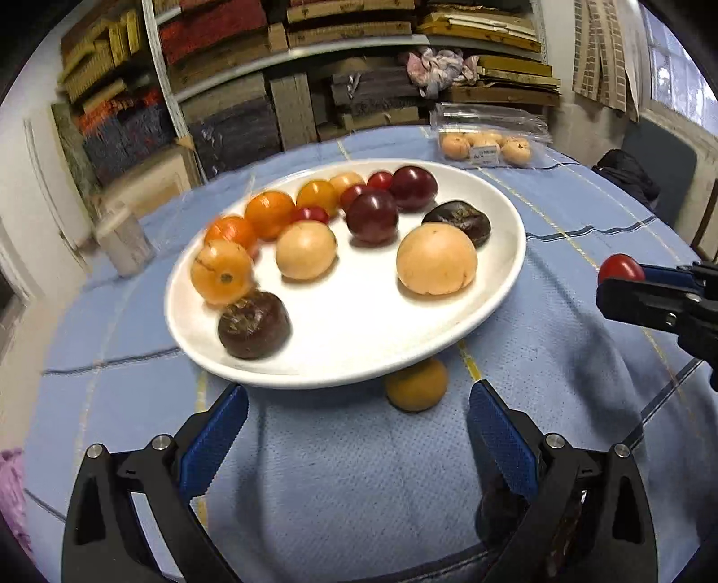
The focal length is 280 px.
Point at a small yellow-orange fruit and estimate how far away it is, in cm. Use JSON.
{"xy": [416, 384], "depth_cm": 11.2}
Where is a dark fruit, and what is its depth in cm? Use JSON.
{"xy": [502, 506], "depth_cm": 8.1}
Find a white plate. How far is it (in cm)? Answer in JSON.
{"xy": [502, 287], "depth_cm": 10.8}
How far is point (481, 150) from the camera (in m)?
0.30
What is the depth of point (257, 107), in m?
0.90
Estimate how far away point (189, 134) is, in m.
0.88
